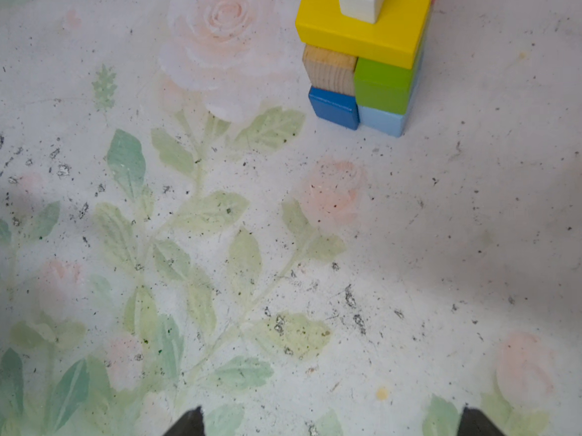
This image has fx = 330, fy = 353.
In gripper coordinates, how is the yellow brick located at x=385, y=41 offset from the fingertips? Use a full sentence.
The gripper should go 2.7 cm right, 9.4 cm up and 11.5 cm forward.
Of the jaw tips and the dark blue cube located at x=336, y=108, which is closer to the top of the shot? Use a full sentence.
The dark blue cube located at x=336, y=108 is closer to the top edge than the jaw tips.
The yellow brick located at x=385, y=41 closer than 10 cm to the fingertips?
No.
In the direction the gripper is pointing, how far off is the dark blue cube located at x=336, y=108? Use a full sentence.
Depth-wise, along the approach, the dark blue cube located at x=336, y=108 lies in front of the fingers by 15.6 cm.
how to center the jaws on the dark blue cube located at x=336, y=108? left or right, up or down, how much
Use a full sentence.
Lining the jaws up with the dark blue cube located at x=336, y=108 requires a translation of 0.5 cm right and 6.2 cm up.
